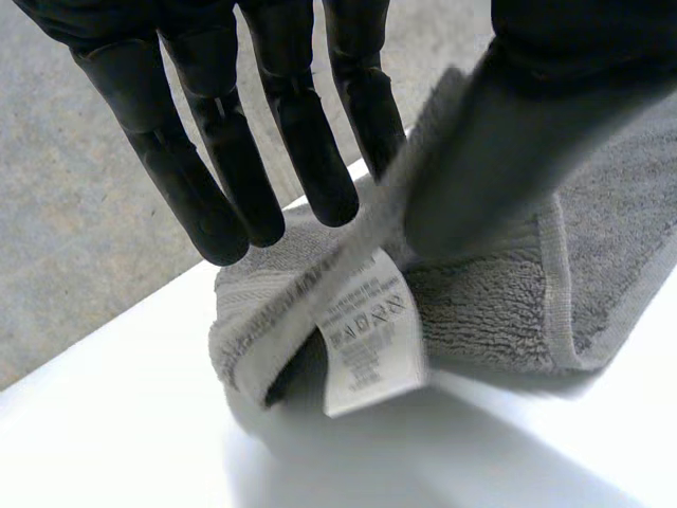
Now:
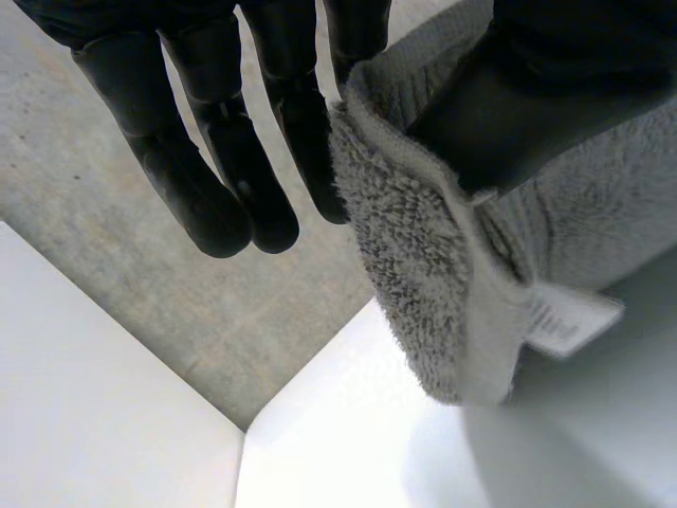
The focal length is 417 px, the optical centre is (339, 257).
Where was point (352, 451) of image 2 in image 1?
[64, 442]
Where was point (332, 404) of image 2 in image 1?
[70, 390]
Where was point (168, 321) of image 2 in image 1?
out of view
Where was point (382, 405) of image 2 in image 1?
[122, 388]
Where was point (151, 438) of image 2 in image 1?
out of view
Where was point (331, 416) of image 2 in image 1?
[62, 403]
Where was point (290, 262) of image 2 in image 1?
[71, 224]
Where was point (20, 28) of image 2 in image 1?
out of view
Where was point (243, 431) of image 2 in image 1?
out of view
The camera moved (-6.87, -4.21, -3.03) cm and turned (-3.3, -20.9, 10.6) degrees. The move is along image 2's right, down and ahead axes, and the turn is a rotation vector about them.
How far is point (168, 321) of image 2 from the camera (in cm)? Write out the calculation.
Match in image 1: out of view, so can't triangulate
Depth ≈ 67.5 cm
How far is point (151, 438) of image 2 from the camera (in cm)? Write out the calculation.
Match in image 1: out of view, so can't triangulate
Depth ≈ 50.5 cm
